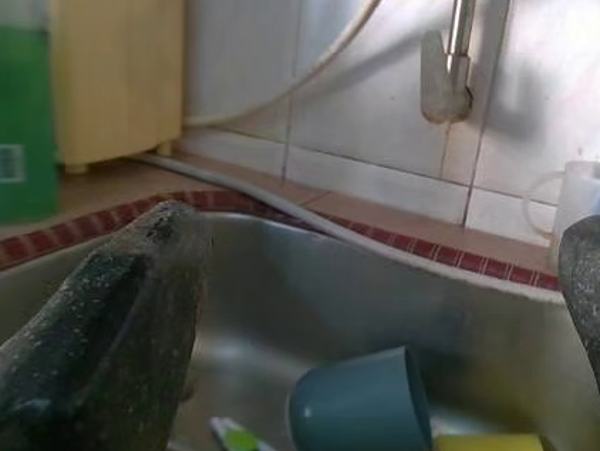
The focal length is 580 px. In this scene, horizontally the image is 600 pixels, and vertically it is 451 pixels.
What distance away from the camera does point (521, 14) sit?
0.444m

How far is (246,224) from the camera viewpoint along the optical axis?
1.674 ft

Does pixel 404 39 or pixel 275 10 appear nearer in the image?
pixel 404 39

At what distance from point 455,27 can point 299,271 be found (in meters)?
0.239

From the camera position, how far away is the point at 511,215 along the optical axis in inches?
19.20

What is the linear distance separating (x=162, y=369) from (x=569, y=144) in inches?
17.76

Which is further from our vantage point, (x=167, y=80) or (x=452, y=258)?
(x=167, y=80)

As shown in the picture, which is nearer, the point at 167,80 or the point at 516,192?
the point at 516,192

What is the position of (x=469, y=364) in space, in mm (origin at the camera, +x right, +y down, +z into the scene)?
(133, 109, 443)

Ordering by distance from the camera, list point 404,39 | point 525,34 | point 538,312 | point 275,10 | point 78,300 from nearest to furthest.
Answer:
point 78,300 → point 538,312 → point 525,34 → point 404,39 → point 275,10

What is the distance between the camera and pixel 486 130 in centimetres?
48.0

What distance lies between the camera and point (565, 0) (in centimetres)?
42.5

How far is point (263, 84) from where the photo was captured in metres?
0.576

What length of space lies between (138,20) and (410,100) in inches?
9.91

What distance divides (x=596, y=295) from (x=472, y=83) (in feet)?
1.386

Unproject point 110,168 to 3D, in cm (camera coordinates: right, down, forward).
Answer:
(-17.8, -5.4, 55.3)

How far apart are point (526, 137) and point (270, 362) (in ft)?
0.977

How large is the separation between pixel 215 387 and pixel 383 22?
0.356 m

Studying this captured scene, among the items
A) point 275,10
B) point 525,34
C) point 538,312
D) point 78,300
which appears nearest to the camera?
point 78,300

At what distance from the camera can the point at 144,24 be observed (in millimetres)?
520

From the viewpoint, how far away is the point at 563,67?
0.438 metres

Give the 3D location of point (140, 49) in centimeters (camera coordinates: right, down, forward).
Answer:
(-14.3, -15.9, 52.1)

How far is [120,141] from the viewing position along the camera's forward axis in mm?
524
